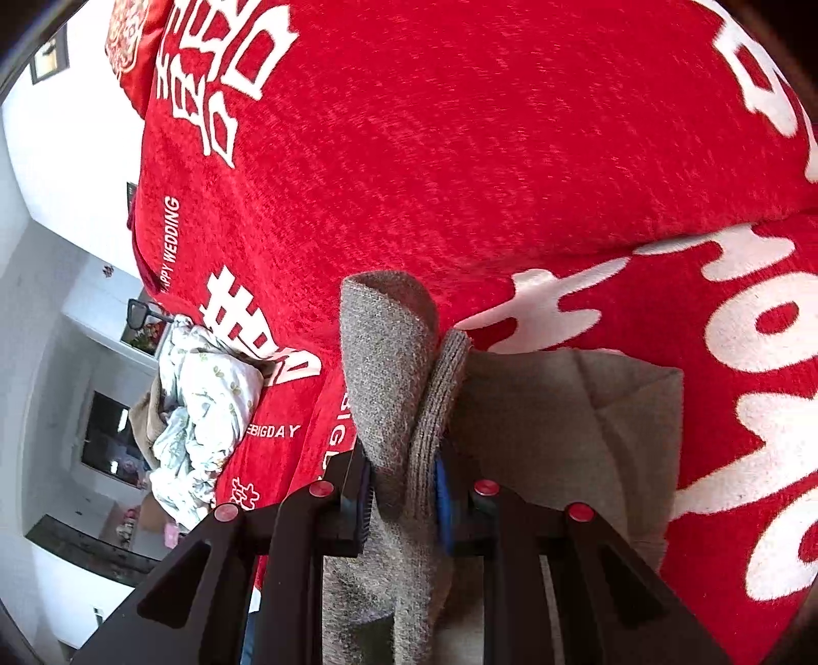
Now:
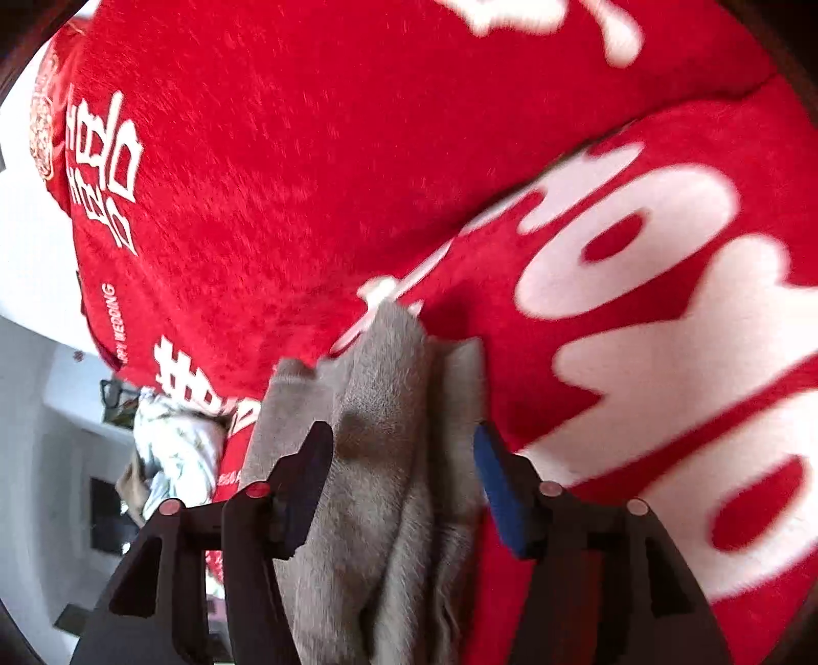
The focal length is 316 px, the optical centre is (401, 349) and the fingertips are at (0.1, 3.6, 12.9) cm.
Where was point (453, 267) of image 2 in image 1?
[634, 287]
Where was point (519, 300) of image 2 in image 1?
[707, 342]
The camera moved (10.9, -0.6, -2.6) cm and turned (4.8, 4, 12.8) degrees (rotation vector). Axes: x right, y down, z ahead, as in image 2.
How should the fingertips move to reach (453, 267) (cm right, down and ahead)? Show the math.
Match in image 1: (634, 287)
Lens distortion: too large to triangulate
Depth ≈ 22.7 cm
Right of the camera ≈ 3.9 cm
Down from the camera ≈ -6.1 cm
Offset = (right, down, depth) - fingertips = (3.9, -6.1, 22.7) - (0.1, 3.6, 12.9) = (3.8, -9.7, 9.8) cm
Would the fingertips close on that exact spot? no
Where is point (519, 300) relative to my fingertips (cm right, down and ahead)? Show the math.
Match in image 1: (707, 342)
Lens distortion: too large to triangulate
Depth ≈ 16.4 cm
Right of the camera ≈ 6.5 cm
Down from the camera ≈ -2.7 cm
Offset = (right, down, depth) - fingertips = (6.5, -2.7, 16.4) - (0.1, 3.6, 12.9) = (6.4, -6.3, 3.5) cm
Would the fingertips close on that exact spot? no
